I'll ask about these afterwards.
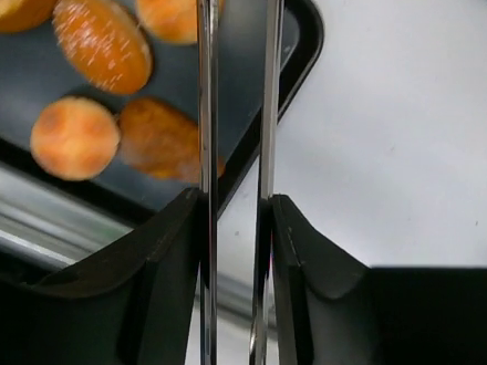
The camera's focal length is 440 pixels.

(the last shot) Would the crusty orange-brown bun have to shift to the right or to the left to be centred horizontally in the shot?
right
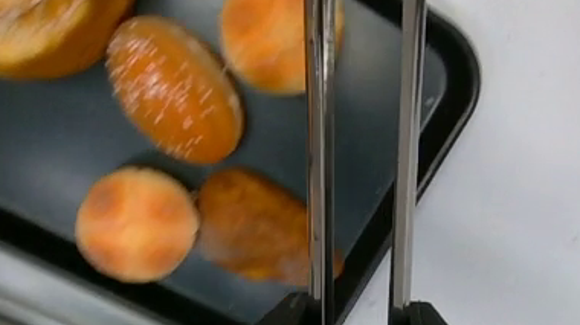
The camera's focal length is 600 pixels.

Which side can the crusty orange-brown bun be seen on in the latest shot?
left
